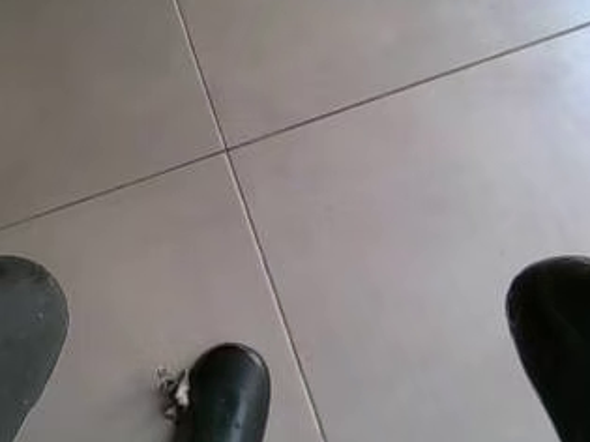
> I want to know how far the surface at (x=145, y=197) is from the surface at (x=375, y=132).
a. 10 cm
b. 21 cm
b.
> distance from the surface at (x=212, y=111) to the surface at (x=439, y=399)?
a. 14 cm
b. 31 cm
b.
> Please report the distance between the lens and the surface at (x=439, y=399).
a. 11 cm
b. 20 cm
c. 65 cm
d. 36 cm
c.
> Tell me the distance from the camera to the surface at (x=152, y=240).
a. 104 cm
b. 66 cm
b.
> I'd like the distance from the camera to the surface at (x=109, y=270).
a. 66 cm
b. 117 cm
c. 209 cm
a.
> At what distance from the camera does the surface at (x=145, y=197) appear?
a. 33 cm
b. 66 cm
b.
